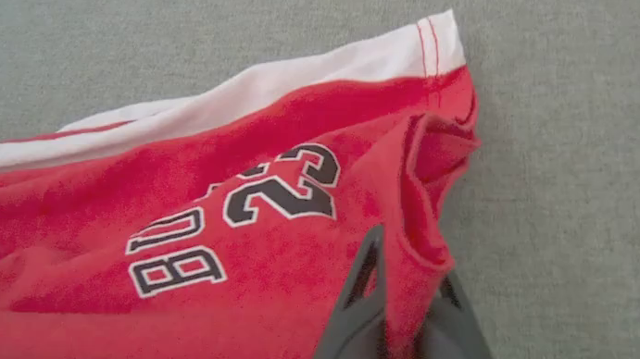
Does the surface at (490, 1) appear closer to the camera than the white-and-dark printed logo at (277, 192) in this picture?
no
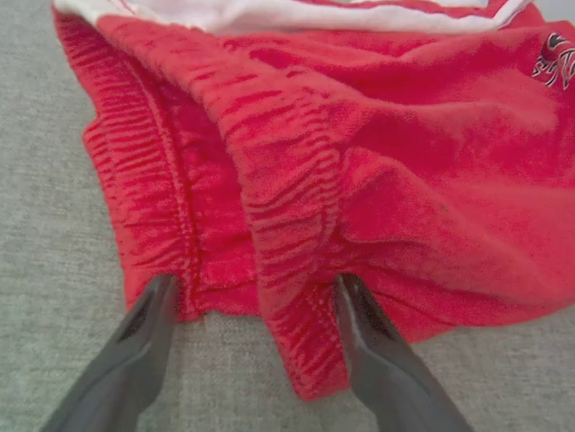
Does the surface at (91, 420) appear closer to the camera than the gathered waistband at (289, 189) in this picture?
yes
